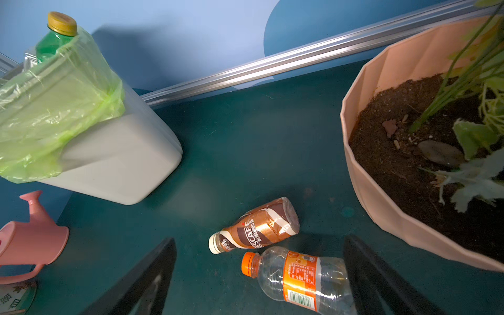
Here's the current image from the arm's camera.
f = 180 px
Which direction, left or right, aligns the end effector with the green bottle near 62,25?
left

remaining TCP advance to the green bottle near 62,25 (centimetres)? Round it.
29

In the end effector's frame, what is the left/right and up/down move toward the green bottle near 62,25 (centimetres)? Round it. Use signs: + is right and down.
-32, -13

